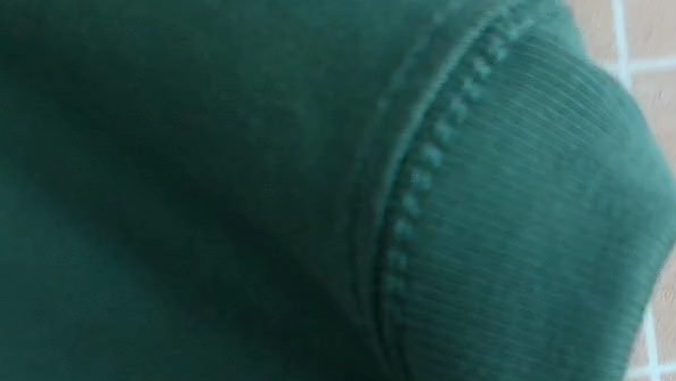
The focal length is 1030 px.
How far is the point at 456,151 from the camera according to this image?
3.35 inches

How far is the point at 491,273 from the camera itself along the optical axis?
0.084 metres

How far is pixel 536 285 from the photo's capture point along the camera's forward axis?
0.084 m

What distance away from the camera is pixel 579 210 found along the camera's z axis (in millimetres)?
84

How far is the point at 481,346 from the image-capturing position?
85 millimetres

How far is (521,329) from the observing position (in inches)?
3.30

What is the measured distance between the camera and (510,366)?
0.084 m
